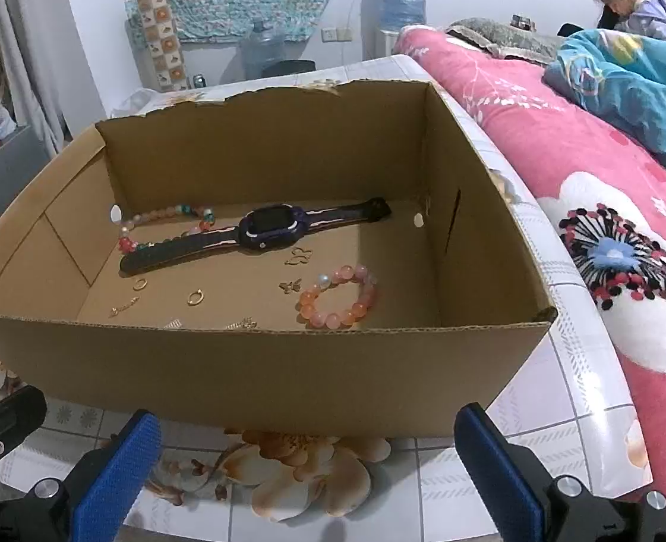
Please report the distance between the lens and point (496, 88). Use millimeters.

485mm

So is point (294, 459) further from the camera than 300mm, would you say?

no

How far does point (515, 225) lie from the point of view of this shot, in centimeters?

12.8cm

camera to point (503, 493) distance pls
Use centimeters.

6.8cm

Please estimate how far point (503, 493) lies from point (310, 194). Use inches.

11.7in

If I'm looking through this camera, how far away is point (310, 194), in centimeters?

33.1cm

